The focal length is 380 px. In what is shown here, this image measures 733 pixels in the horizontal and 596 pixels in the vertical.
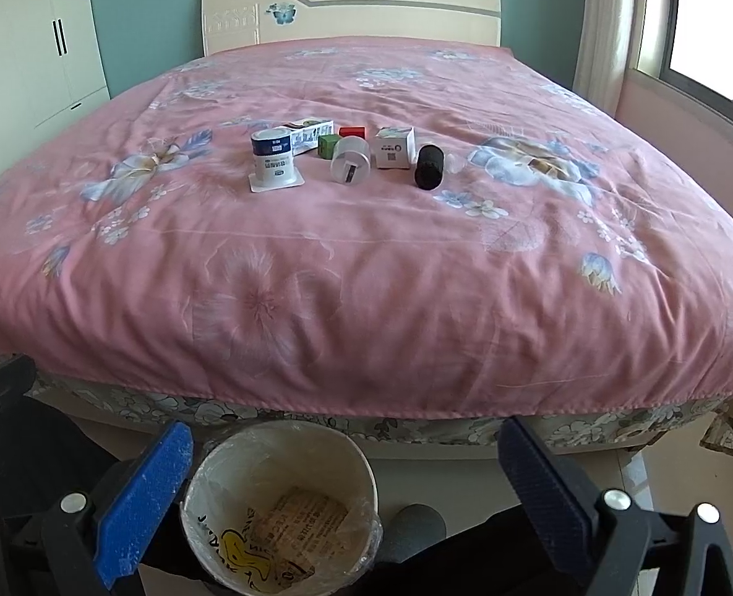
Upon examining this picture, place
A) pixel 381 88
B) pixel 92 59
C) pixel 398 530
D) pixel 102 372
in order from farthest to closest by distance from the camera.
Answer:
pixel 92 59, pixel 381 88, pixel 398 530, pixel 102 372

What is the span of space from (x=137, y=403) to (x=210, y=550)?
0.742 feet

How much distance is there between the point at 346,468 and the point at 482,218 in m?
0.39

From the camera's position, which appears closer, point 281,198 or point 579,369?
point 579,369

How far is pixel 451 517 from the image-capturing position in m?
0.65

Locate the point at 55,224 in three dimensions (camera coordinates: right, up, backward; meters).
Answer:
(-0.453, 0.117, -0.412)

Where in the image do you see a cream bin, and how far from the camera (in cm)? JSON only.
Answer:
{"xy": [281, 511], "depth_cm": 63.2}

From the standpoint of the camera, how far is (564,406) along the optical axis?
1.218 feet

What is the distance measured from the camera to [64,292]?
33.1 cm

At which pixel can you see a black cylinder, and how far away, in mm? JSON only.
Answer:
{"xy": [428, 166], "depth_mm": 412}

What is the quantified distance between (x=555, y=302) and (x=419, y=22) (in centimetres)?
221.4

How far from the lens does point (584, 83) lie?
1703 mm

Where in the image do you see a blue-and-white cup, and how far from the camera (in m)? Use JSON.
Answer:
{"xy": [274, 159], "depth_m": 0.403}

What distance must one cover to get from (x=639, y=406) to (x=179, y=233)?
580 mm

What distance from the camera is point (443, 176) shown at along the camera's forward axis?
46.1cm

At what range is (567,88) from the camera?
1.99 meters

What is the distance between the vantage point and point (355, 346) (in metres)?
0.34

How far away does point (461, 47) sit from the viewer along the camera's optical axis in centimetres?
167.8

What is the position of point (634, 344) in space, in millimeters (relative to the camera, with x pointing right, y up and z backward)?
(283, -44, -323)

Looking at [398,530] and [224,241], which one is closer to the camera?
[224,241]
